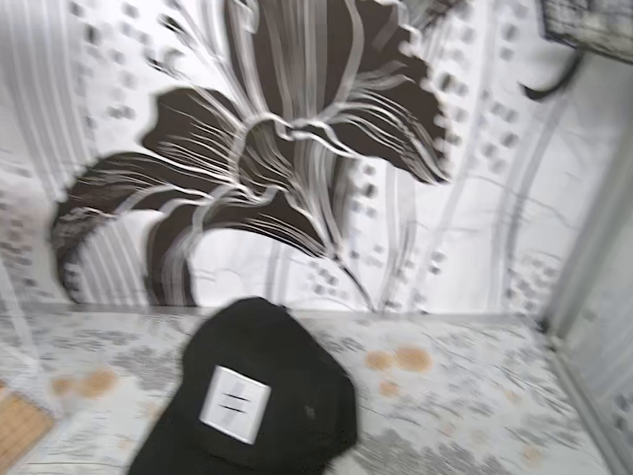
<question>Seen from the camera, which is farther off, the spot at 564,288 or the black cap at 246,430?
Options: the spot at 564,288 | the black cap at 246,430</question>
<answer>the spot at 564,288</answer>
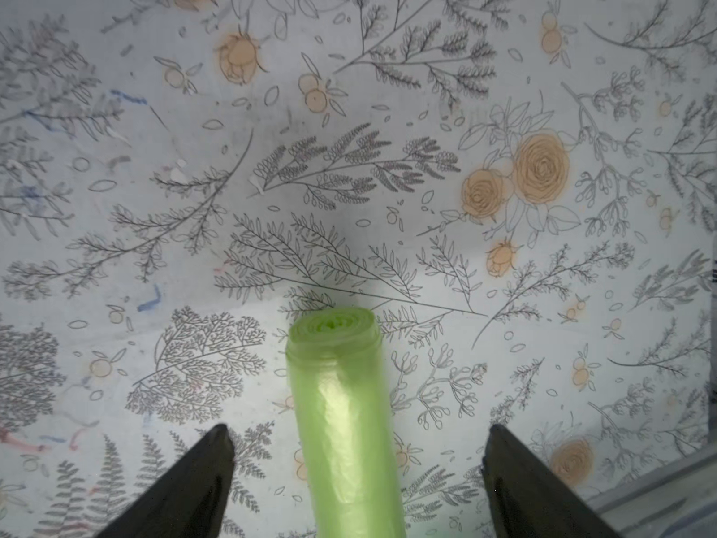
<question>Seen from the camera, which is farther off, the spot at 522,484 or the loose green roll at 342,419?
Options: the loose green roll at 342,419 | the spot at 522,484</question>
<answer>the loose green roll at 342,419</answer>
